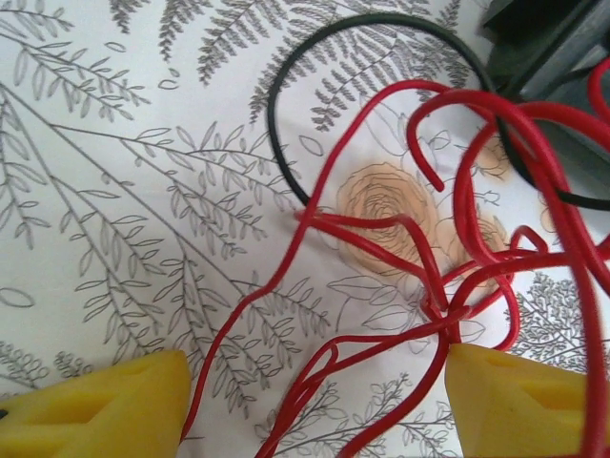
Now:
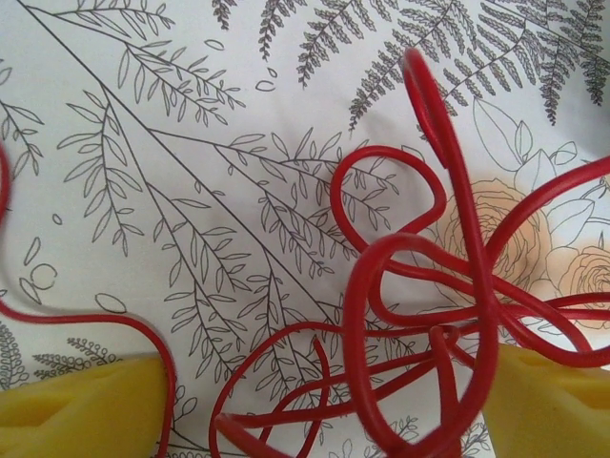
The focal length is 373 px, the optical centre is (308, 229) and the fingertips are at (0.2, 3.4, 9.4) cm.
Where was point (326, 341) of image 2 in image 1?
[244, 317]
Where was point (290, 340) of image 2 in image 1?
[208, 319]
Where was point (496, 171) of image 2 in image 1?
[384, 156]
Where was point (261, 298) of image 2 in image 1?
[176, 280]
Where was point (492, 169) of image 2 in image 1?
[381, 154]
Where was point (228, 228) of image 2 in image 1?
[138, 216]
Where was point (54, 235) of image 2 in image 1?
out of view
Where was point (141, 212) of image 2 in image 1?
[46, 204]
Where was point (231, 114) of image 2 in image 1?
[135, 110]
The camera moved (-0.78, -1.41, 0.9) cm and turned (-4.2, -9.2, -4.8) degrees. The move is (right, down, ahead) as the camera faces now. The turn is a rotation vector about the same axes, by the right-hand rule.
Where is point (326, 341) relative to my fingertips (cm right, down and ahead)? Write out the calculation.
Match in image 1: (244, 317)
Lens distortion: small
Corrected for the turn = (244, 317) rotated by (4.2, 9.2, 4.8) degrees = (299, 284)
Parallax in y = 284 - 341 = -57 px
Pixels from centre = 284 - 229 = 55 px
Depth = (focal length · move down - pixels from centre · move ahead) / parallax = (373 · (-1.41) - 55 · 0.9) / (-57) = (-525.93 - 49.5) / (-57) = -575.43 / (-57) = 10.1 cm
Right of the camera = (x - centre x) · depth / focal length = (326 - 308) · 10.1 / 373 = 0.5 cm
Down from the camera = (y - centre y) · depth / focal length = (341 - 229) · 10.1 / 373 = 3.0 cm
From the fingertips = (right, down, depth) - fingertips = (0.5, 3.0, 10.1) - (0.2, 3.4, 9.4) = (0.3, -0.4, 0.7) cm
Between the fingers? maybe
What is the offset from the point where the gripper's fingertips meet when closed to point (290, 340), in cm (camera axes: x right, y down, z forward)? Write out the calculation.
Match in image 1: (208, 319)
Lens distortion: small
Corrected for the turn = (208, 319) rotated by (4.2, 9.2, 4.8) degrees = (265, 282)
Parallax in y = 282 - 340 = -58 px
Pixels from centre = 282 - 229 = 53 px
Depth = (focal length · move down - pixels from centre · move ahead) / parallax = (373 · (-1.41) - 53 · 0.9) / (-58) = (-525.93 - 47.7) / (-58) = -573.63 / (-58) = 9.9 cm
Right of the camera = (x - centre x) · depth / focal length = (290 - 308) · 9.9 / 373 = -0.5 cm
Down from the camera = (y - centre y) · depth / focal length = (340 - 229) · 9.9 / 373 = 2.9 cm
From the fingertips = (right, down, depth) - fingertips = (-0.5, 2.9, 9.9) - (0.2, 3.4, 9.4) = (-0.7, -0.5, 0.5) cm
Between the fingers? maybe
